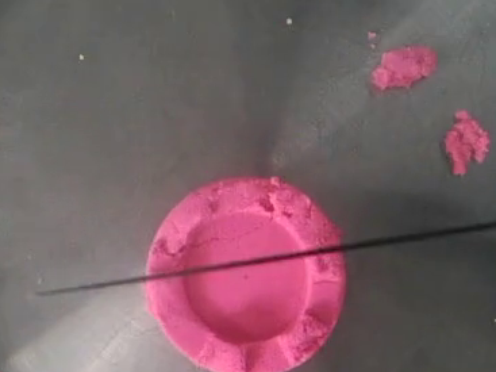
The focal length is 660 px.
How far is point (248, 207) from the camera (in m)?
0.203
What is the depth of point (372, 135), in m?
0.225
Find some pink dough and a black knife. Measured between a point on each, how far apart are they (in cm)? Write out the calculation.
Pink dough: at (246, 276), depth: about 20.4 cm
Black knife: at (316, 248), depth: about 20.0 cm
Gap in the image plane: about 2.3 cm
Depth gap = 20.4 - 20.0 = 0.4 cm
Total distance = sqrt(gap in the image plane^2 + depth gap^2) = sqrt(2.3^2 + 0.4^2) = 2.3 cm
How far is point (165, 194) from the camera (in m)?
0.226
